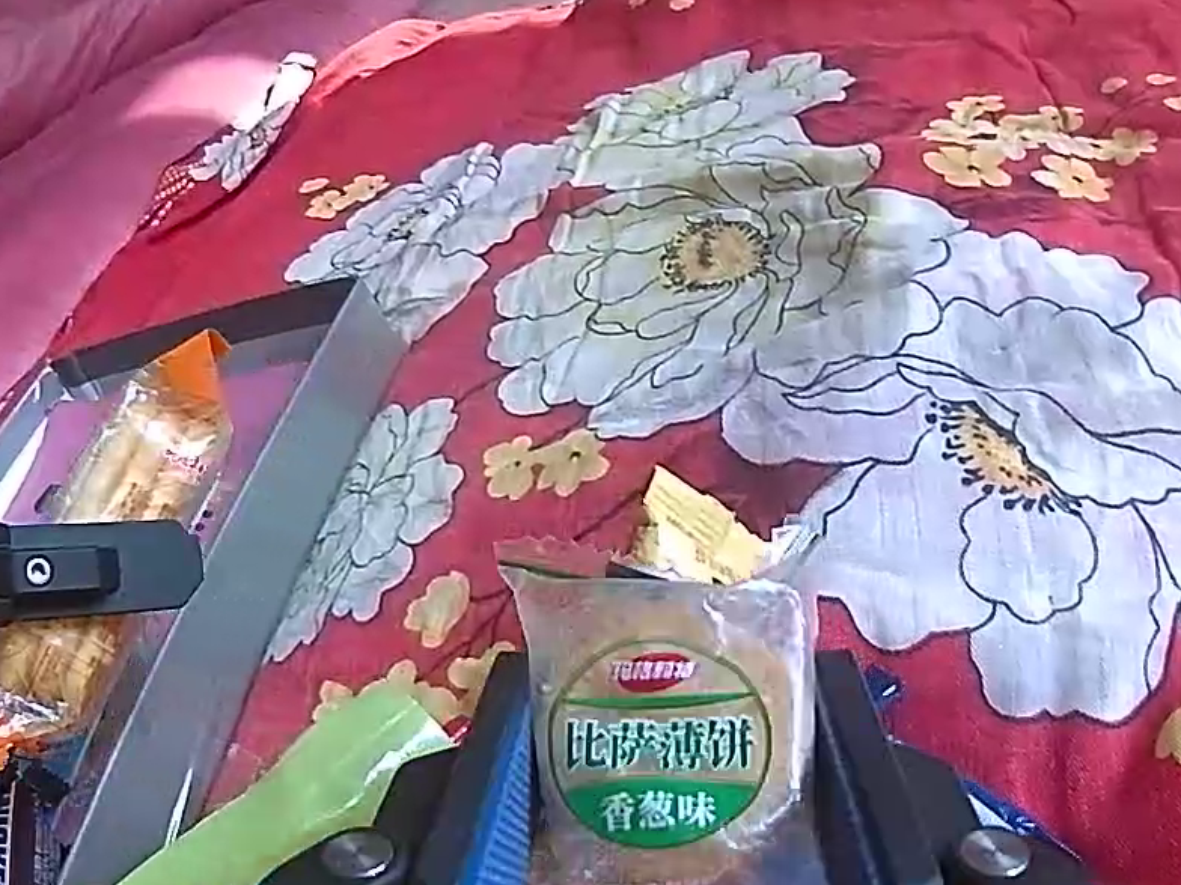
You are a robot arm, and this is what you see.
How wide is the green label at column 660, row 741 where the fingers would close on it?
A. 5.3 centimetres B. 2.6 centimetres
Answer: B
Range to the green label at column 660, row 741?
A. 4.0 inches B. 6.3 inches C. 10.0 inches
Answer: A
